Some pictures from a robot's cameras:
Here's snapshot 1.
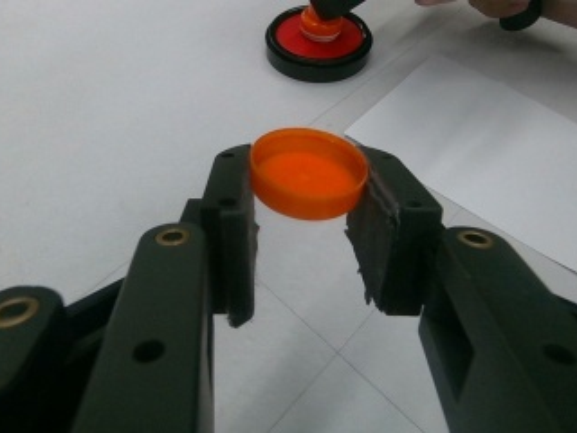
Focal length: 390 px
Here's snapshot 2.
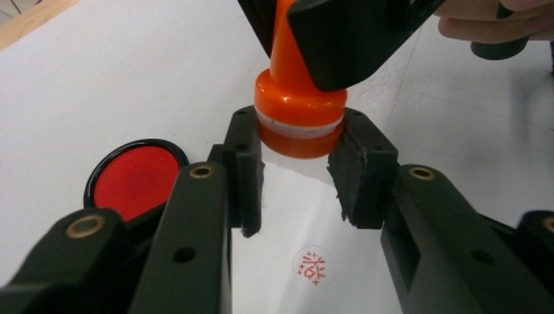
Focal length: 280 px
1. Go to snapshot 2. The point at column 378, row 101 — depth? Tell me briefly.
Roughly 23cm from the viewpoint.
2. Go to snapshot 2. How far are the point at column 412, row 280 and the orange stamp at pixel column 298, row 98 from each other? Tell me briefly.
It comes to 6cm.
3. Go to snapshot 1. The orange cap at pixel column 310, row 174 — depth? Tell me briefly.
I'd say 11cm.
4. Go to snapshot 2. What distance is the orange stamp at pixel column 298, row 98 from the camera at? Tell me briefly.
I'd say 8cm.
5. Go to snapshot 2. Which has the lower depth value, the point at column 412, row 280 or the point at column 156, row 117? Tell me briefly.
That would be the point at column 412, row 280.
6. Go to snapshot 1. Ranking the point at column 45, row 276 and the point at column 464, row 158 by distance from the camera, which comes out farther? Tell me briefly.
Looks like the point at column 464, row 158.
